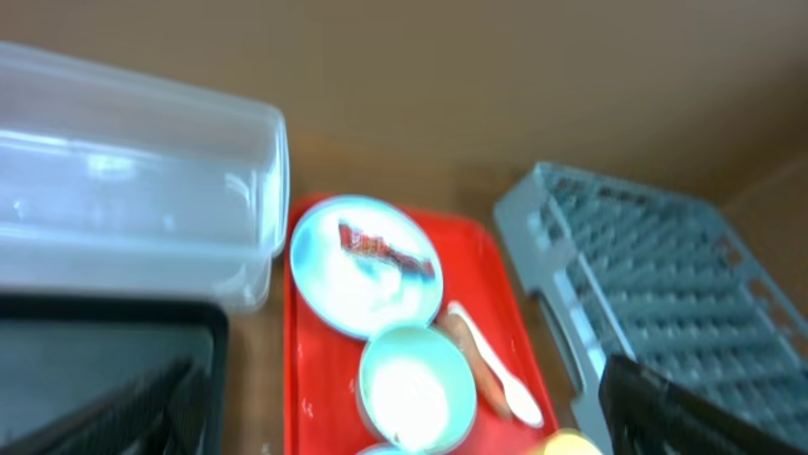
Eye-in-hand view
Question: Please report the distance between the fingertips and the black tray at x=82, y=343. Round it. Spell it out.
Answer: fourteen inches

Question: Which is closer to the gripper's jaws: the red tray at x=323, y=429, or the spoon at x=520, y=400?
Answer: the red tray

